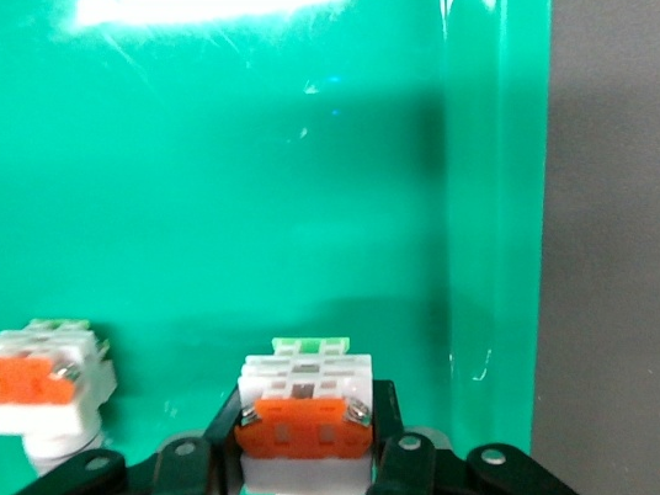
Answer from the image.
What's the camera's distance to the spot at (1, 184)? The spot at (1, 184) sits about 18.0 cm away.
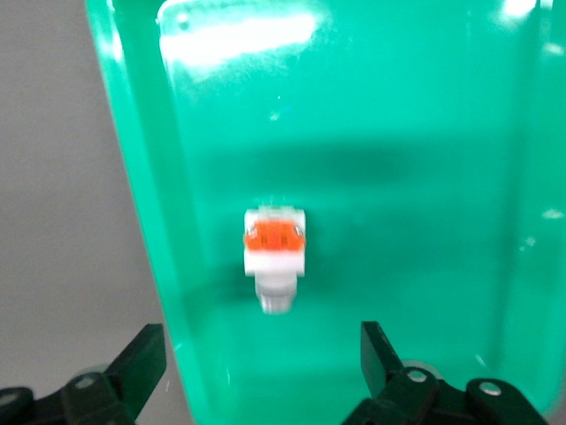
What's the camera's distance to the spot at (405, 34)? The spot at (405, 34) sits about 19.5 cm away.
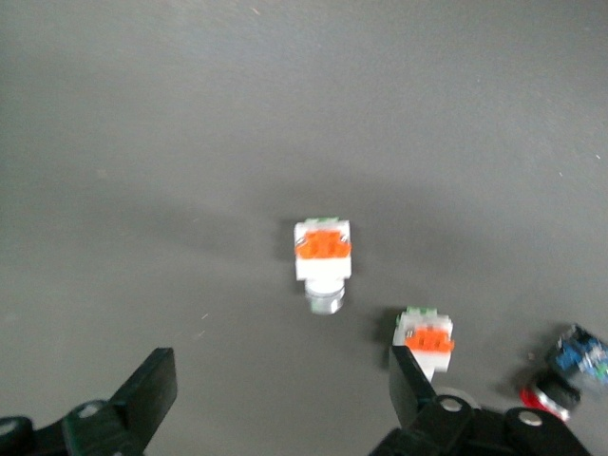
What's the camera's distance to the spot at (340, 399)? The spot at (340, 399) sits about 32.5 cm away.
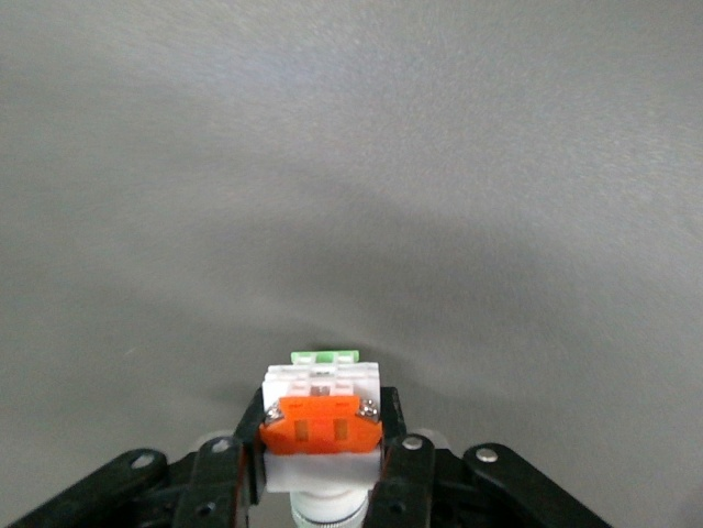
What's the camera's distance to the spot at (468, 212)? The spot at (468, 212) sits about 15.4 cm away.
